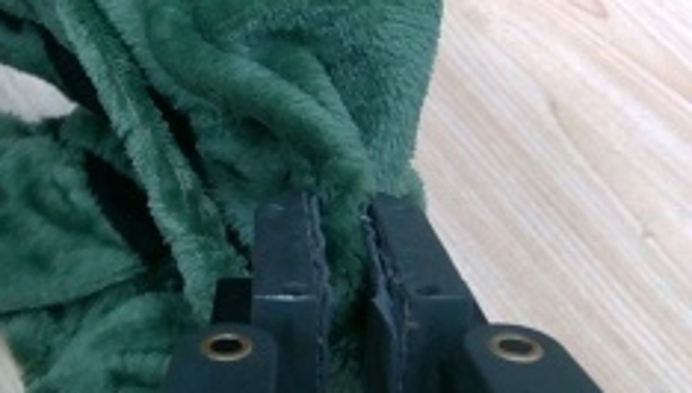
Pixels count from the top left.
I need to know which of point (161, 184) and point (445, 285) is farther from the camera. point (161, 184)
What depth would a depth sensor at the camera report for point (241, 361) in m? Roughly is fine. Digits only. 0.07
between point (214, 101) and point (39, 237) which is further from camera point (39, 237)
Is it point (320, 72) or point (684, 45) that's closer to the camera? point (320, 72)
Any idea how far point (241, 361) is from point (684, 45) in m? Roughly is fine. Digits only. 0.26
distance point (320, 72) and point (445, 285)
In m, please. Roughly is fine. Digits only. 0.04
